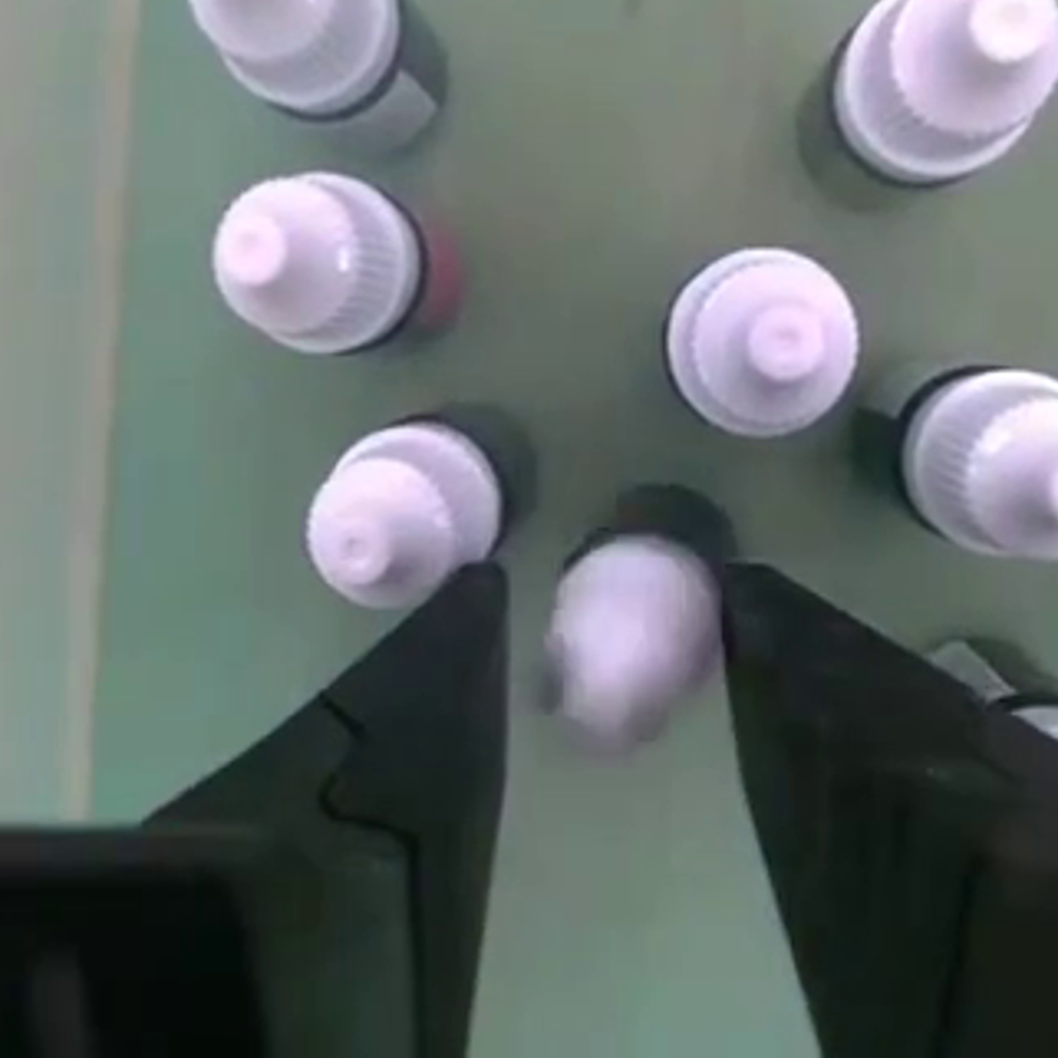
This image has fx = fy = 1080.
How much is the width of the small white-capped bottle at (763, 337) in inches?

About 0.7 inches

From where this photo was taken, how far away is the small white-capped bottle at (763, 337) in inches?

About 3.6 inches

